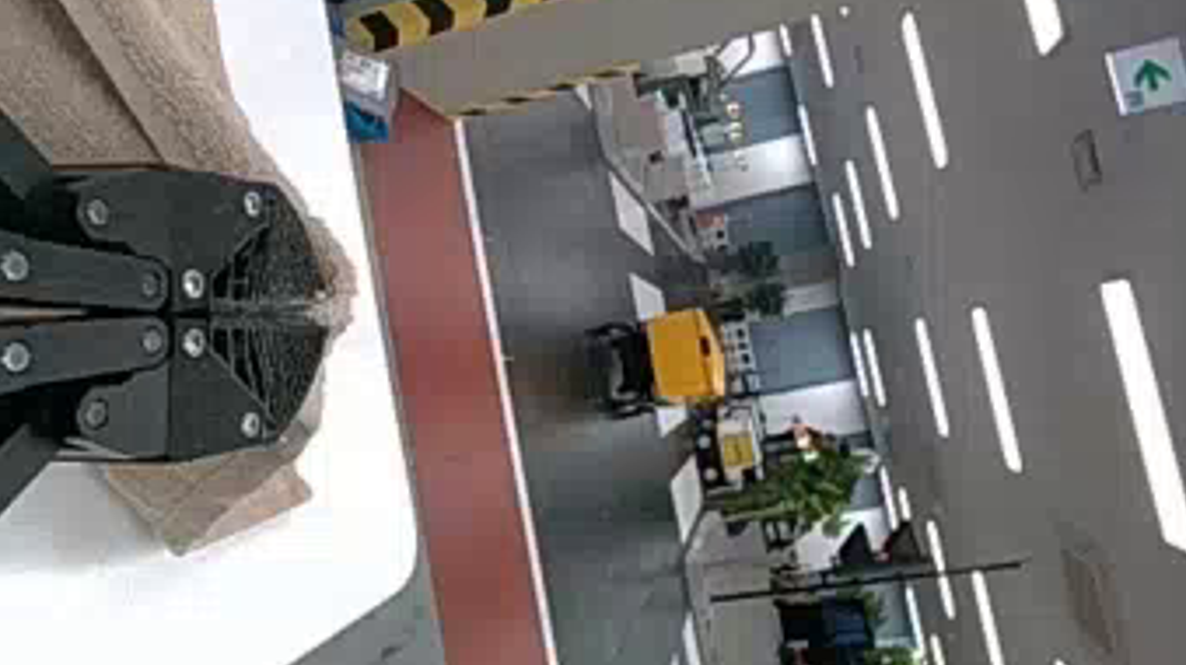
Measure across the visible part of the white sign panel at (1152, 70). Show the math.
Real span ≈ 23.1 cm
Endpoints: (1146, 42), (1161, 107)
Span in the image = √((1161 - 1146)² + (107 - 42)²) = 67 px
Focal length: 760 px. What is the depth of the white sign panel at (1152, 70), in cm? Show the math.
Distance = focal length · real span / span in the image = 760 · 23.1 / 67 = 262.0 cm
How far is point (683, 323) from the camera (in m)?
4.71
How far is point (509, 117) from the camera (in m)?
4.08
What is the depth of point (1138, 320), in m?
3.36
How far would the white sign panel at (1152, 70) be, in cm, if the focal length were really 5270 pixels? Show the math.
Distance = focal length · real span / span in the image = 5270 · 23.1 / 67 = 1817.0 cm
